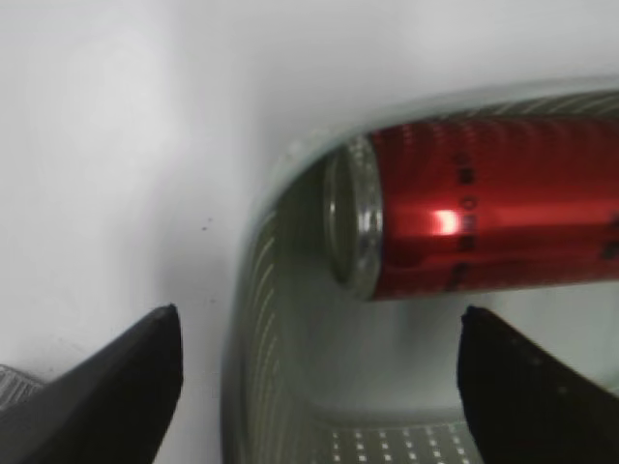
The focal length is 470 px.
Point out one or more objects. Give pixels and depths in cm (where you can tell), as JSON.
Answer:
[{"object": "cola", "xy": [483, 208]}, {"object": "basket wall", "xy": [253, 320], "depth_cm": 19.4}]

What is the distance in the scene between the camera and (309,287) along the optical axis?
0.643ft

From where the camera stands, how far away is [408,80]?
182mm

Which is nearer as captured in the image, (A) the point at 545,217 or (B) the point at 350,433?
(A) the point at 545,217

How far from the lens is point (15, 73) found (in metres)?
0.158

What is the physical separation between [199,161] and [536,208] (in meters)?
0.116

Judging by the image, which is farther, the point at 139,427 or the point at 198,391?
the point at 198,391

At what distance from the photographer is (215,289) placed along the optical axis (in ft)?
0.618

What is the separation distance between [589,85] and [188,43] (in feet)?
0.531

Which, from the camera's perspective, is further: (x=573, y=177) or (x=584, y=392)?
(x=573, y=177)

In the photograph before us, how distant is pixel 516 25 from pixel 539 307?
0.404 feet

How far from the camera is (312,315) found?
19.9 centimetres

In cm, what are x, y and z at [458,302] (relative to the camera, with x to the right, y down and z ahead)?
(6.5, 3.7, 21.1)

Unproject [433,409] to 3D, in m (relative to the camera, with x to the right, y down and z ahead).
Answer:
(0.056, 0.089, 0.222)

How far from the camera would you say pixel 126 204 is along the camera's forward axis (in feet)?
0.573

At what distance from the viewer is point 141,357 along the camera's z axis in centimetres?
9.5

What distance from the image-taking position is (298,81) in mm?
174

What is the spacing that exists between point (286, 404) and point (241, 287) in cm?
5.6
